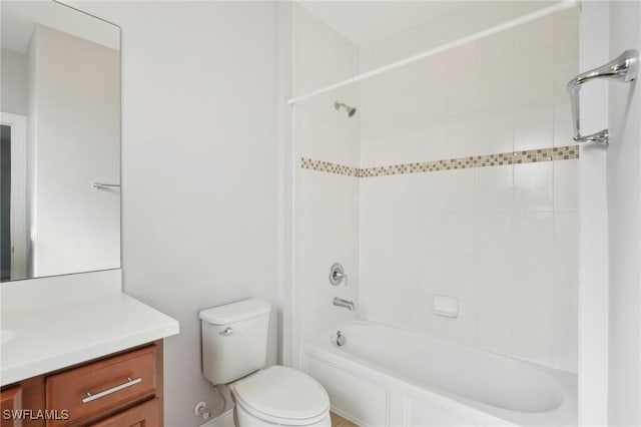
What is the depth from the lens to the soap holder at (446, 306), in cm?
216.4
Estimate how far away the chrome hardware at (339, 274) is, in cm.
240.8
